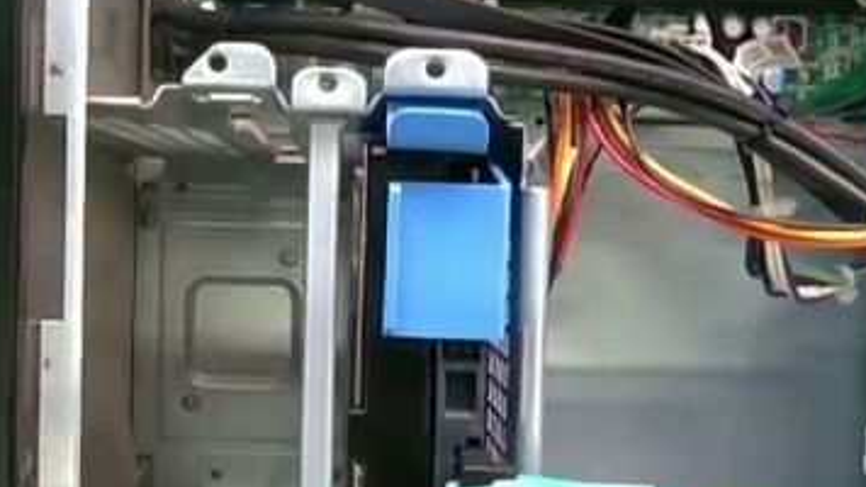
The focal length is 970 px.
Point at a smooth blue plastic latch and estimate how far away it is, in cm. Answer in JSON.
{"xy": [448, 230], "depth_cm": 16.1}
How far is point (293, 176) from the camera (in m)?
0.310
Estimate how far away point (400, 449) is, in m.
0.167
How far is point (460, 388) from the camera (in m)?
0.167
